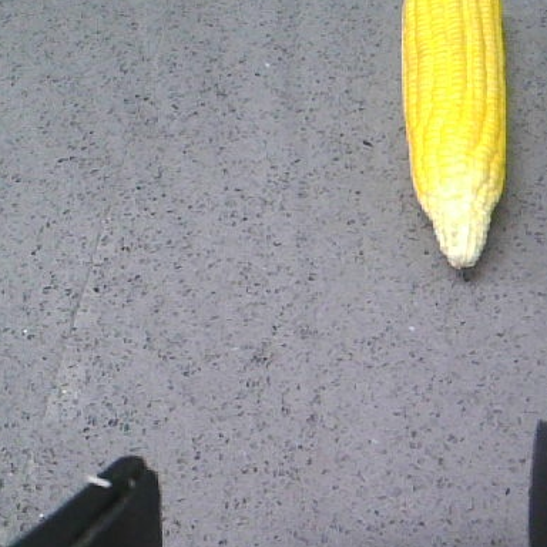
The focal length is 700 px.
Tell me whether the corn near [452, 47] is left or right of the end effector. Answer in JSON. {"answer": "right"}
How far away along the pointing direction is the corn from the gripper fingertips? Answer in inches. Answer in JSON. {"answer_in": 10.2}
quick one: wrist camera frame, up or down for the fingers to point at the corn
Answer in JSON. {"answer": "up"}
